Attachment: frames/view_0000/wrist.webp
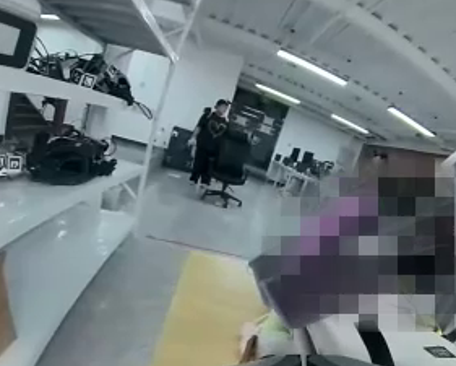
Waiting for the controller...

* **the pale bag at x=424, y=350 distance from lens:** 0.20 m
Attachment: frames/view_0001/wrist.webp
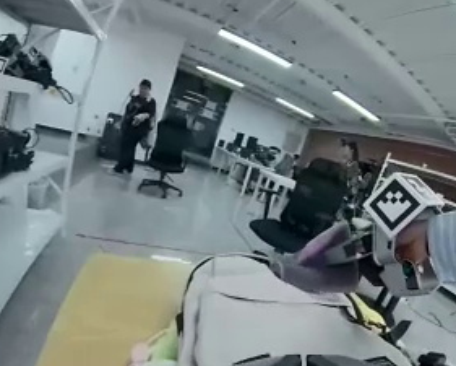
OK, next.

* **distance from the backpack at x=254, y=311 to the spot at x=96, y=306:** 0.24 m
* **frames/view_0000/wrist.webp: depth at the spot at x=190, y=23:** 1.87 m
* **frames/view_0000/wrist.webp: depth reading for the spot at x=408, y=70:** 2.93 m
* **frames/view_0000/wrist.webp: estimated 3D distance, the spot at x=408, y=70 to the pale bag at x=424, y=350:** 4.06 m
